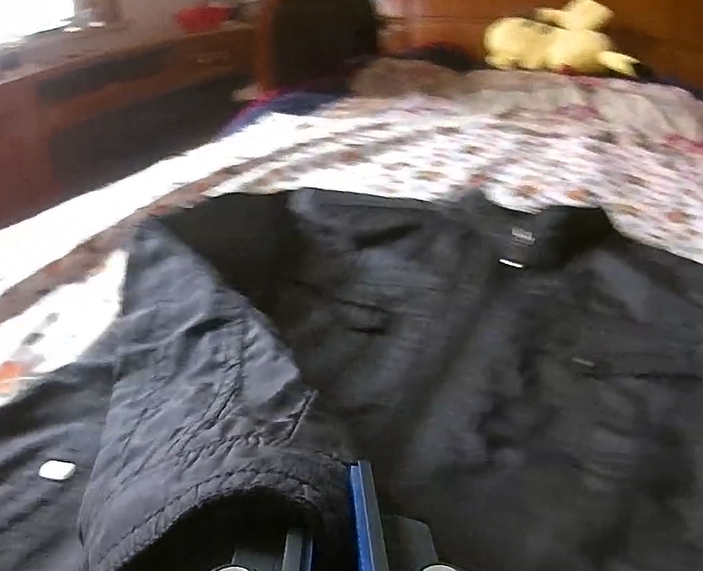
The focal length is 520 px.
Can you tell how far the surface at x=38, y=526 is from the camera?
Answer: ~21.7 cm.
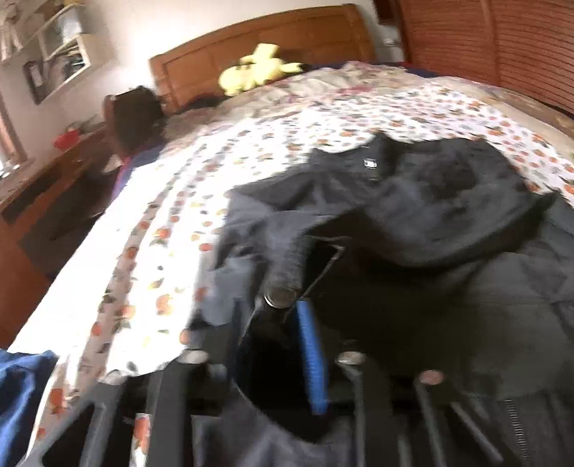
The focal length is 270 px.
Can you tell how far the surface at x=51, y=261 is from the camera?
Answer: ~81.9 cm.
